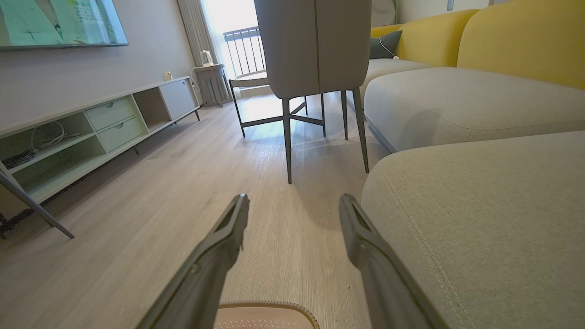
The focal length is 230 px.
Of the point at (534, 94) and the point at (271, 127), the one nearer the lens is the point at (534, 94).
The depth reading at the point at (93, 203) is 51.2 inches.
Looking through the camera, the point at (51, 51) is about 59.2 inches away.
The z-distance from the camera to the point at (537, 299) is 7.9 inches.
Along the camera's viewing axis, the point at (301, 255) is 28.3 inches out.
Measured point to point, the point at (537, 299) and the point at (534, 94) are 30.5 inches apart.
